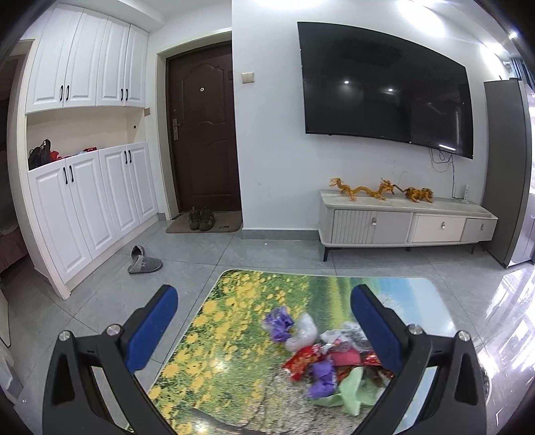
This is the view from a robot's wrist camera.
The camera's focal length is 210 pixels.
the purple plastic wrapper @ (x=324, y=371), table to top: 0.035 metres
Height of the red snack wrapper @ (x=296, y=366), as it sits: 0.049 metres
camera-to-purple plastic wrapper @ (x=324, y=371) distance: 0.233 metres
